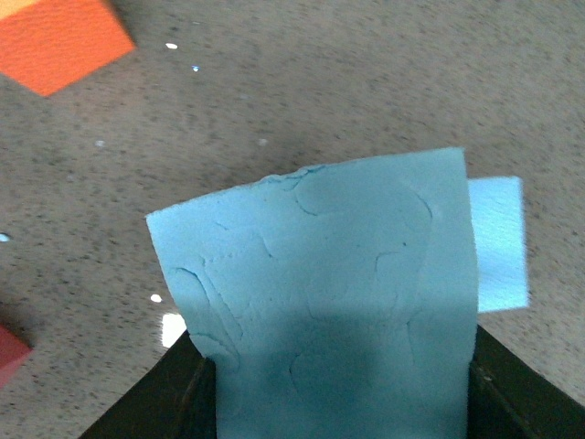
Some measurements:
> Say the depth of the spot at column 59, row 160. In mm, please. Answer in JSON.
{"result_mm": 203}
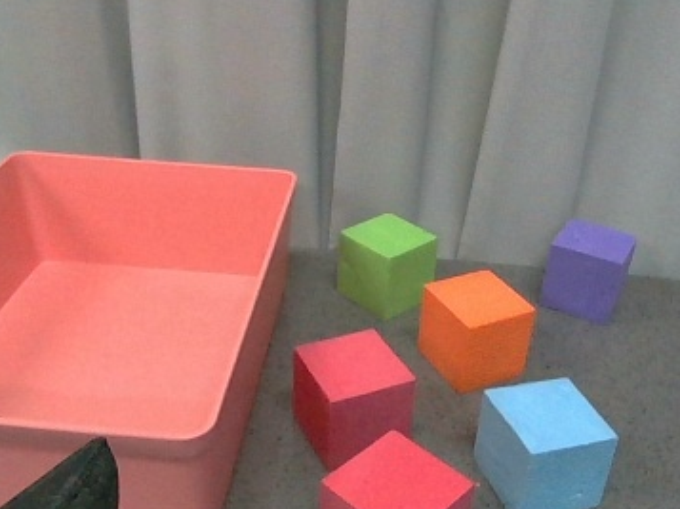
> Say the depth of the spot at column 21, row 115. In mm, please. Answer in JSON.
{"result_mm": 708}
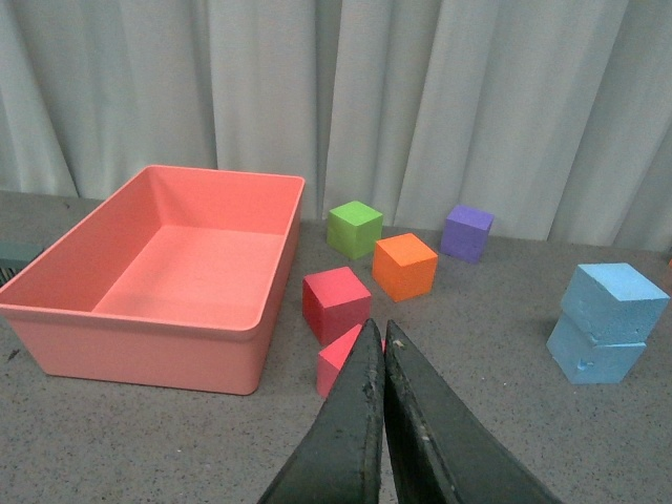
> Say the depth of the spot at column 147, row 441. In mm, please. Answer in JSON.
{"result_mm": 372}
